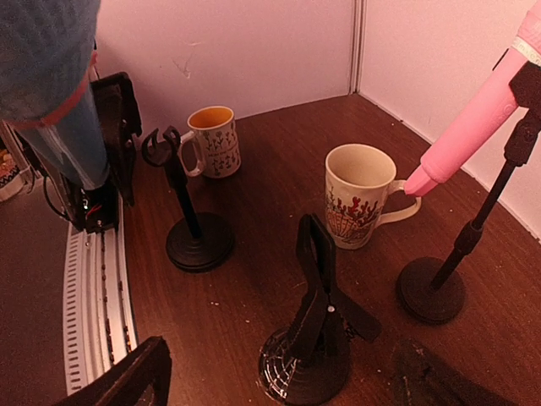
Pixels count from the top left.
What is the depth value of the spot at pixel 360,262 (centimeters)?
About 41.2 centimeters
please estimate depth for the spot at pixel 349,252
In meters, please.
About 0.426 meters
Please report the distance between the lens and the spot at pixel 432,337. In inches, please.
About 12.5 inches
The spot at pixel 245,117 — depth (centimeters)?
About 74.1 centimeters
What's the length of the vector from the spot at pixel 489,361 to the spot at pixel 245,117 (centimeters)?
About 74.4 centimeters
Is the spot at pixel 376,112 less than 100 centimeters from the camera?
Yes
